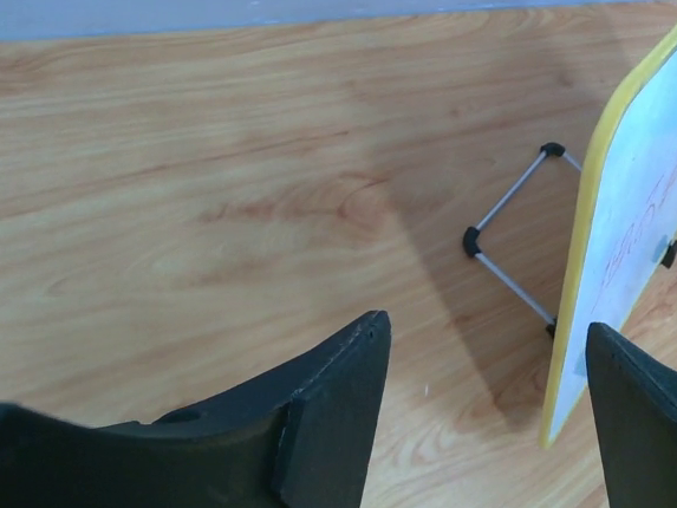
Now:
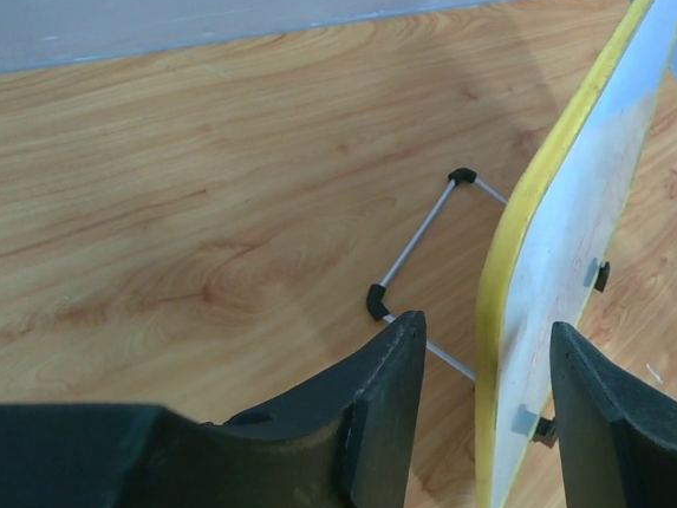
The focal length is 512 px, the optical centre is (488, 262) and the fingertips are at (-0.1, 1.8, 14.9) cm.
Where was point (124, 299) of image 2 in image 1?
[284, 205]
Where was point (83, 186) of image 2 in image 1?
[264, 116]
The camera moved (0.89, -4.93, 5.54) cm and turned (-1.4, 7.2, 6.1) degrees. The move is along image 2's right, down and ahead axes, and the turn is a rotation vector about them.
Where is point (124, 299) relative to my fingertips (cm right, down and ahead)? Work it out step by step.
Same point in image 1: (284, 205)
Lens distortion: small
Without the rotation = (284, 205) rotated by (1.4, -7.2, -6.1) degrees = (198, 215)
Disparity in y = 215 - 299 = -84 px
Pixels from centre = 215 - 262 = -47 px
Depth = (focal length * move down - pixels from centre * move ahead) / disparity = (512 * (-4.93) - (-47) * 5.54) / (-84) = (-2524.16 - (-260.38)) / (-84) = -2263.78 / (-84) = 26.9 cm
Right of the camera: about -19.4 cm
Down from the camera: about 2.0 cm
Offset = (right, down, depth) - fingertips = (-19.4, 2.0, 26.9) - (-0.1, 1.8, 14.9) = (-19.3, 0.2, 12.0) cm
Would the fingertips close on that exact spot? no
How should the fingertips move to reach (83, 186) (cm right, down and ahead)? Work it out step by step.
Same point in image 1: (264, 116)
Lens distortion: small
Without the rotation = (264, 116) rotated by (1.4, -7.2, -6.1) degrees = (164, 122)
Disparity in x = 164 - 83 = 81 px
Pixels from centre = 164 - 488 = -324 px
Depth = (focal length * move right - pixels from centre * move ahead) / disparity = (512 * 0.89 - (-324) * 5.54) / 81 = (455.68 - (-1794.96)) / 81 = 2250.64 / 81 = 27.8 cm
Right of the camera: about -22.4 cm
Down from the camera: about -4.2 cm
Offset = (right, down, depth) - fingertips = (-22.4, -4.2, 27.8) - (-0.1, 1.8, 14.9) = (-22.3, -6.0, 12.9) cm
Would the fingertips close on that exact spot? no
